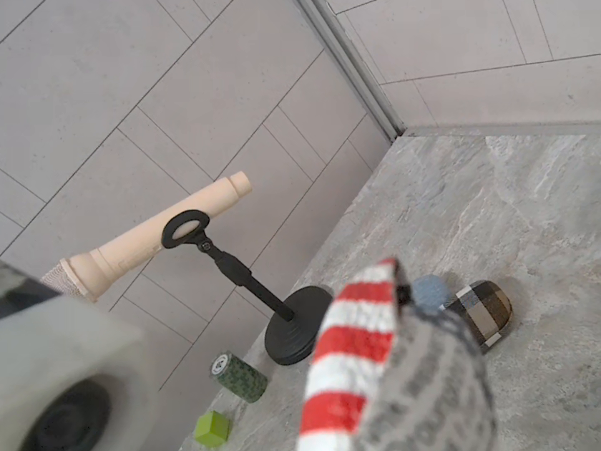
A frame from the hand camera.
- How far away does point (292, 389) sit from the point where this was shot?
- Approx. 24.7 inches
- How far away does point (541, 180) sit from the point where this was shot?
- Approx. 21.5 inches
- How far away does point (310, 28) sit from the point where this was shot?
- Approx. 32.0 inches
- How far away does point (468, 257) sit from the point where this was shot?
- Approx. 21.9 inches
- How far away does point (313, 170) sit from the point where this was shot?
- Approx. 33.2 inches
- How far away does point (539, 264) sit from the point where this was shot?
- Approx. 18.7 inches
